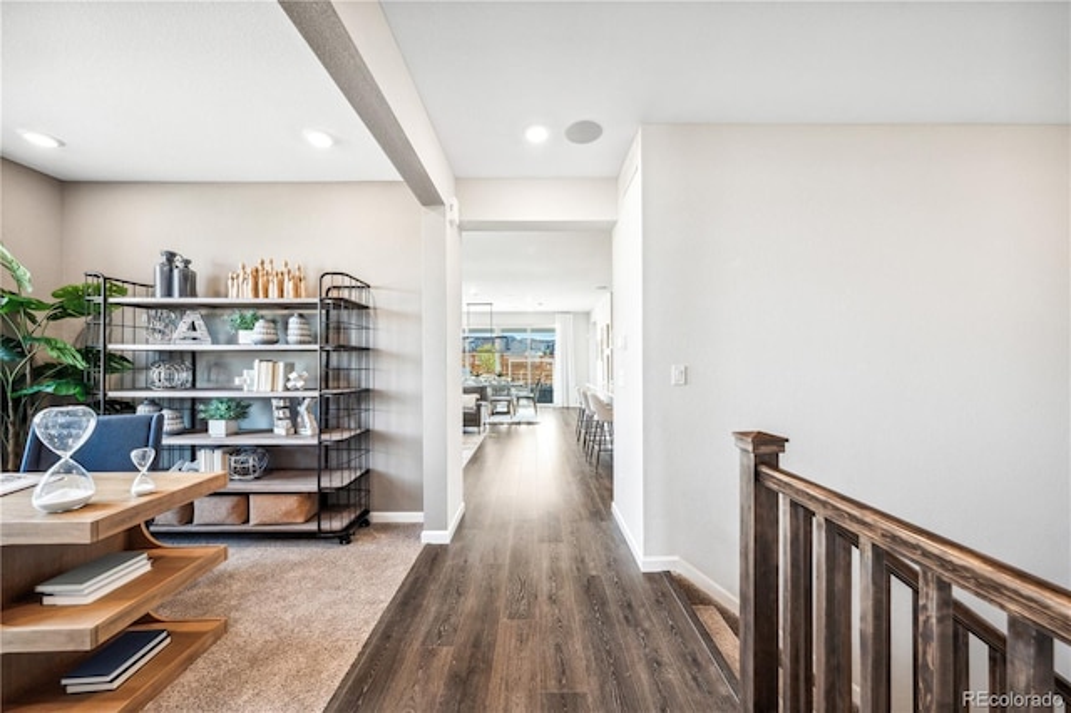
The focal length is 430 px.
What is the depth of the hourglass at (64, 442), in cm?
144.4
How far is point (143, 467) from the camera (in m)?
1.61
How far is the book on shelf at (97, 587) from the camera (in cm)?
149.2
